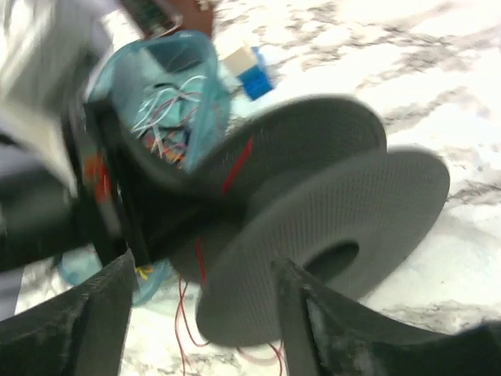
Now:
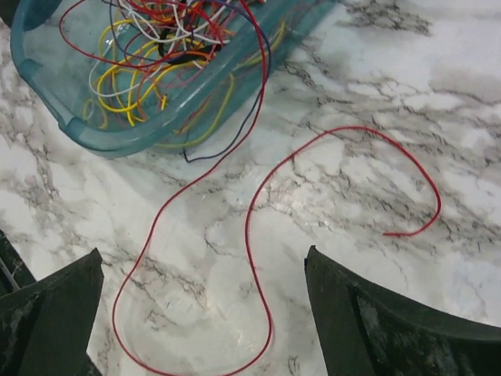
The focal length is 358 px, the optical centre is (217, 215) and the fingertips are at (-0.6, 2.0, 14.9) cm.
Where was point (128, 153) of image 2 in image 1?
[151, 296]
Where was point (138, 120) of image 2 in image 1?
[147, 272]
